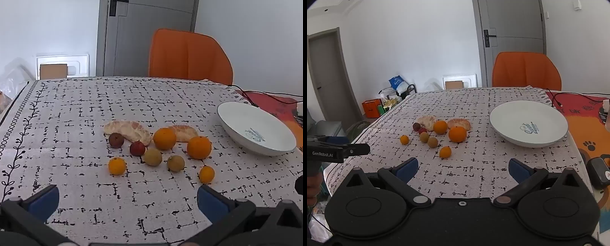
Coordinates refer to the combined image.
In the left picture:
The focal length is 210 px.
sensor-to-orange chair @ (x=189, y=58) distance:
98.8 cm
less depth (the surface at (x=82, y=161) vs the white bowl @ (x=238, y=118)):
the surface at (x=82, y=161)
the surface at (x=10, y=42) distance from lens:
139.4 cm
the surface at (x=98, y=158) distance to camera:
31.3 cm
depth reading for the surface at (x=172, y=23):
176.1 cm
